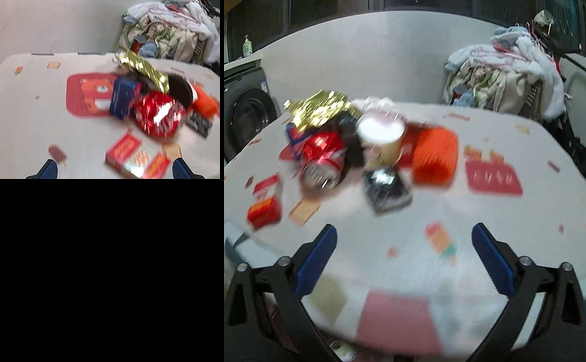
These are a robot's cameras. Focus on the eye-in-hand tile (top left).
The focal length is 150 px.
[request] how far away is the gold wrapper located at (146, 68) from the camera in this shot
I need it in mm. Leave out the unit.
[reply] 276
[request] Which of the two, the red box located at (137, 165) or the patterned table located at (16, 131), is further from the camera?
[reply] patterned table
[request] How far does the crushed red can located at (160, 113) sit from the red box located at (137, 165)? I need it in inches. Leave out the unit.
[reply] 4.6
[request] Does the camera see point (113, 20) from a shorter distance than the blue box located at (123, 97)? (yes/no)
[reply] No.
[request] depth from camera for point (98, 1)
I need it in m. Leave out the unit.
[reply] 1.043
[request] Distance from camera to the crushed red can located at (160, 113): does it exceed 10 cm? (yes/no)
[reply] Yes.
